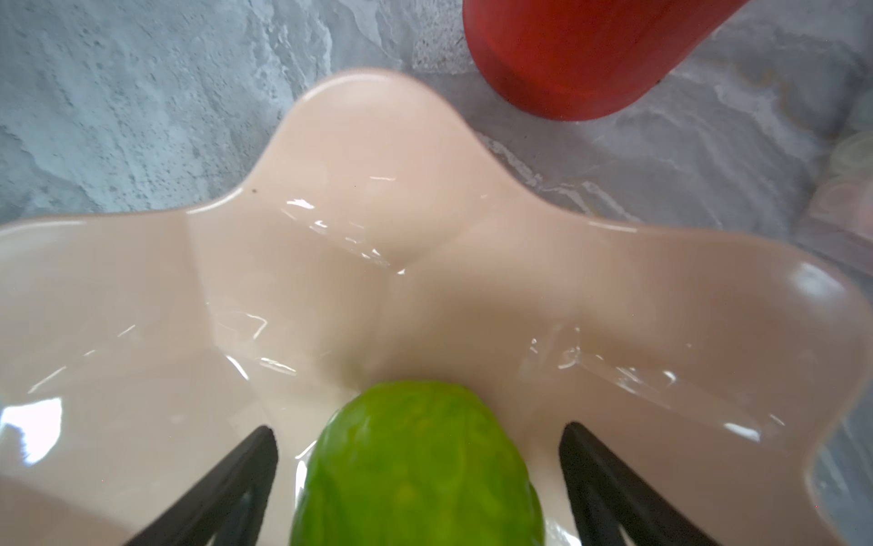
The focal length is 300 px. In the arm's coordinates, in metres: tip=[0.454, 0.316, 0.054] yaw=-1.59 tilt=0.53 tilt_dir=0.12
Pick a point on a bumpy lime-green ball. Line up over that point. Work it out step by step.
Bumpy lime-green ball: pixel (416, 474)
Where the gripper would land: (411, 441)
Gap right in the picture ≈ 0.004 m
Gap up in the picture ≈ 0.005 m, ignoring height (the point only appears below the landing spot because of the viewpoint)
Picture right, in the arm's axes = (cos(yaw), sin(yaw)) = (cos(-1.59), sin(-1.59)) = (-0.019, -1.000)
Picture up, in the arm's axes = (-sin(yaw), cos(yaw)) = (1.000, -0.019)
Move = gap right × picture right + gap up × picture up = 0.004 × (-0.019, -1.000) + 0.005 × (1.000, -0.019) = (0.005, -0.004) m
Target = tip + move = (0.454, 0.316) + (0.005, -0.004) = (0.459, 0.312) m
Length of the move = √(0.005² + (-0.004)²) = 0.006 m
Lined up before the move (within 0.02 m)? 0.006 < 0.02, so yes
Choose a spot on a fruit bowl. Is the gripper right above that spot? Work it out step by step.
Fruit bowl: pixel (380, 262)
Where the gripper would land: (411, 441)
Gap right in the picture ≈ -0.010 m
Gap up in the picture ≈ 0.052 m
Picture right, in the arm's axes = (cos(yaw), sin(yaw)) = (cos(-1.59), sin(-1.59)) = (-0.019, -1.000)
Picture up, in the arm's axes = (-sin(yaw), cos(yaw)) = (1.000, -0.019)
Move = gap right × picture right + gap up × picture up = -0.010 × (-0.019, -1.000) + 0.052 × (1.000, -0.019) = (0.052, 0.009) m
Target = tip + move = (0.454, 0.316) + (0.052, 0.009) = (0.506, 0.325) m
Length of the move = √(0.052² + 0.009²) = 0.053 m
Lined up (within 0.02 m)? 0.053 ≥ 0.02, so no
